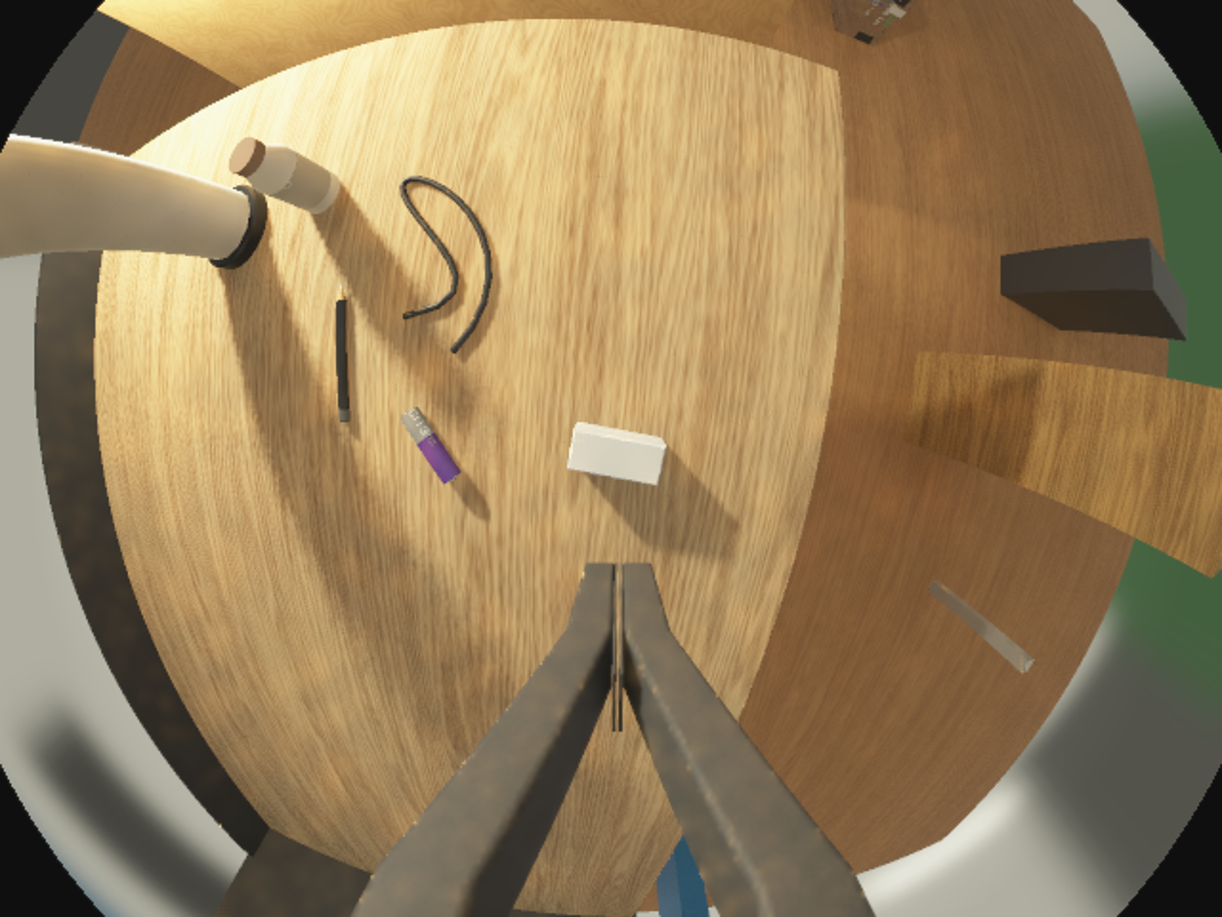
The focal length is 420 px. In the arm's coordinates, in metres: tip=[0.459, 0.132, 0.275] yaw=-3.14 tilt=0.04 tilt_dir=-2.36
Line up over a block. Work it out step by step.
Block: at (615, 453)
Where the gripper would land: (611, 442)
Offset right in the picture ≈ 0.003 m
Offset up in the picture ≈ -0.008 m
Picture right, in the arm's axes = (cos(yaw), sin(yaw)) = (cos(-3.14), sin(-3.14)) = (-1.000, -0.002)
Picture up, in the arm's axes = (-sin(yaw), cos(yaw)) = (0.002, -1.000)
Move = offset right * picture right + offset up * picture up = 0.003 * (-1.000, -0.002) + (-0.008) * (0.002, -1.000) = (-0.003, 0.008) m
Goal = tip + move = (0.459, 0.132) + (-0.003, 0.008) = (0.456, 0.140) m
Length of the move = sqrt((-0.003)^2 + 0.008^2) = 0.009 m
Lined up already (within 0.02 m)? 0.009 < 0.02, so yes
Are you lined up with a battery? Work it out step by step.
Battery: at (430, 446)
Where the gripper would land: (611, 442)
Offset right in the picture ≈ -0.142 m
Offset up in the picture ≈ -0.006 m
Picture right, in the arm's axes = (cos(yaw), sin(yaw)) = (cos(-3.14), sin(-3.14)) = (-1.000, -0.002)
Picture up, in the arm's axes = (-sin(yaw), cos(yaw)) = (0.002, -1.000)
Move = offset right * picture right + offset up * picture up = -0.142 * (-1.000, -0.002) + (-0.006) * (0.002, -1.000) = (0.142, 0.006) m
Goal = tip + move = (0.459, 0.132) + (0.142, 0.006) = (0.601, 0.138) m
Length of the move = sqrt(0.142^2 + 0.006^2) = 0.142 m
Lined up (within 0.02 m)? 0.142 >= 0.02, so no
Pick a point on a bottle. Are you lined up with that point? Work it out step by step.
Bottle: at (285, 174)
Where the gripper would land: (611, 442)
Offset right in the picture ≈ -0.249 m
Offset up in the picture ≈ 0.221 m
Picture right, in the arm's axes = (cos(yaw), sin(yaw)) = (cos(-3.14), sin(-3.14)) = (-1.000, -0.002)
Picture up, in the arm's axes = (-sin(yaw), cos(yaw)) = (0.002, -1.000)
Move = offset right * picture right + offset up * picture up = -0.249 * (-1.000, -0.002) + 0.221 * (0.002, -1.000) = (0.249, -0.221) m
Goal = tip + move = (0.459, 0.132) + (0.249, -0.221) = (0.708, -0.089) m
Length of the move = sqrt(0.249^2 + (-0.221)^2) = 0.333 m
Lined up (within 0.02 m)? 0.333 >= 0.02, so no
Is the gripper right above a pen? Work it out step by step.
Pen: at (342, 356)
Where the gripper would land: (611, 442)
Offset right in the picture ≈ -0.228 m
Offset up in the picture ≈ 0.072 m
Picture right, in the arm's axes = (cos(yaw), sin(yaw)) = (cos(-3.14), sin(-3.14)) = (-1.000, -0.002)
Picture up, in the arm's axes = (-sin(yaw), cos(yaw)) = (0.002, -1.000)
Move = offset right * picture right + offset up * picture up = -0.228 * (-1.000, -0.002) + 0.072 * (0.002, -1.000) = (0.228, -0.072) m
Goal = tip + move = (0.459, 0.132) + (0.228, -0.072) = (0.687, 0.060) m
Length of the move = sqrt(0.228^2 + (-0.072)^2) = 0.239 m
Lined up (within 0.02 m)? 0.239 >= 0.02, so no
